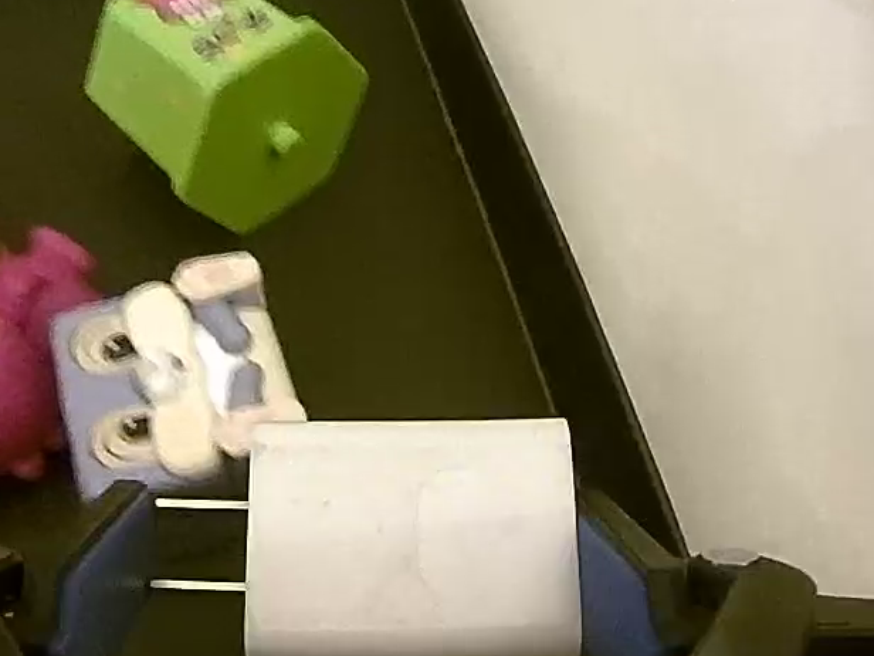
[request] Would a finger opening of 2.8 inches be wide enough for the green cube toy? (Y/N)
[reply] Y.
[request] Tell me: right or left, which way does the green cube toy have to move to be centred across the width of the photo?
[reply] Right.
